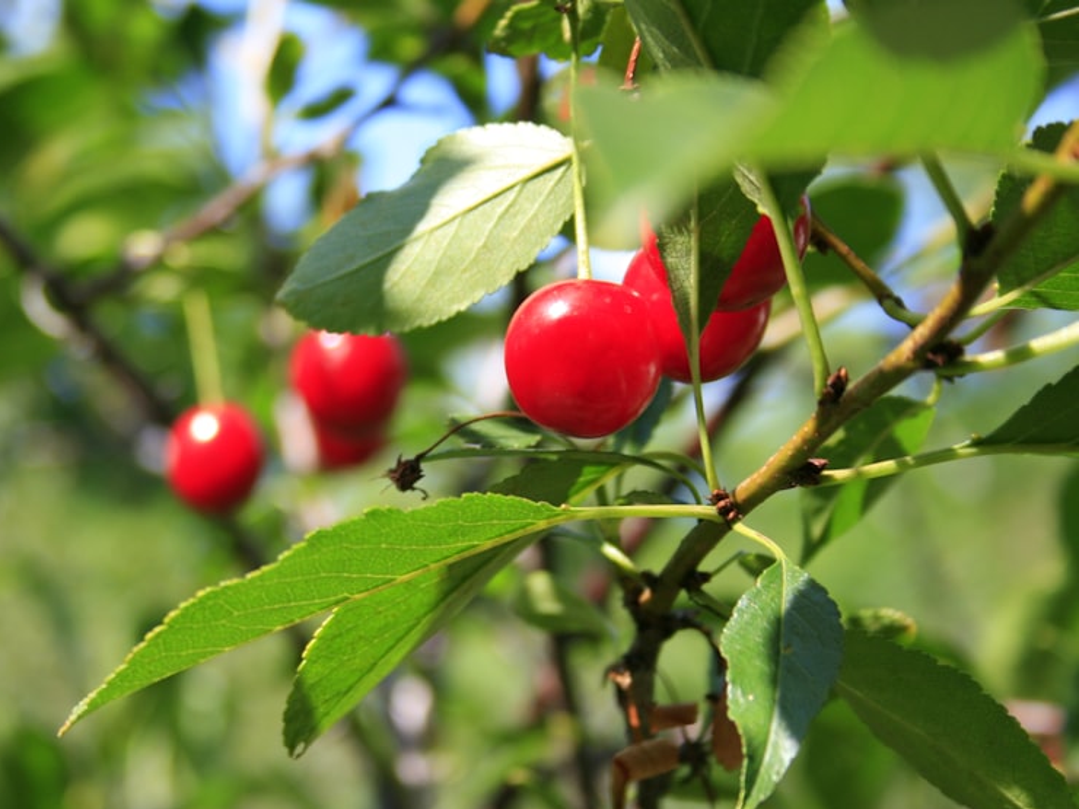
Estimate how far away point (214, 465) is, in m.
0.612
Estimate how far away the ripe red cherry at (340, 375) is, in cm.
59.2
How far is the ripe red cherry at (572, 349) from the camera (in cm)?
42.4
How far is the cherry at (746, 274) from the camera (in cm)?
41.8
